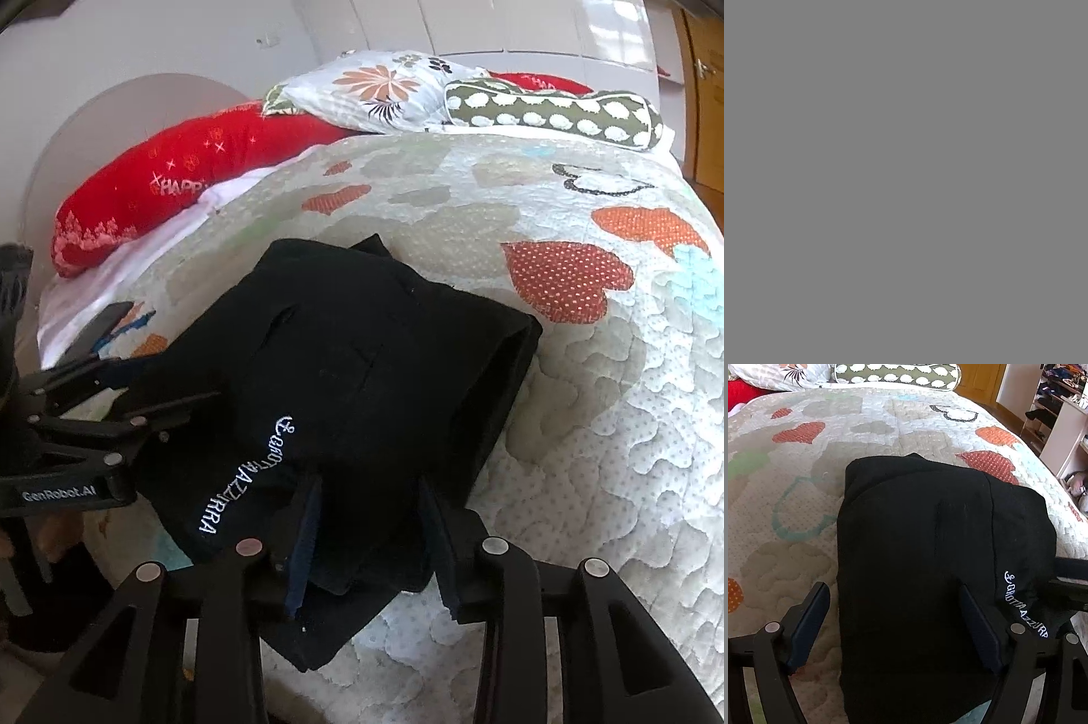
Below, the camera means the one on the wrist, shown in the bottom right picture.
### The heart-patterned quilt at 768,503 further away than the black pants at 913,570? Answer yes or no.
yes

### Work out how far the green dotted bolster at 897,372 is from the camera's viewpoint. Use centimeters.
47.5 cm

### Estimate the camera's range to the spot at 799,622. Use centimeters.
7.4 cm

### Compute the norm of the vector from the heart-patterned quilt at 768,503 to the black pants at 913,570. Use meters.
0.168 m

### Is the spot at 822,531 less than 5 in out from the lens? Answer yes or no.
no

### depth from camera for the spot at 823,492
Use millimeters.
193 mm

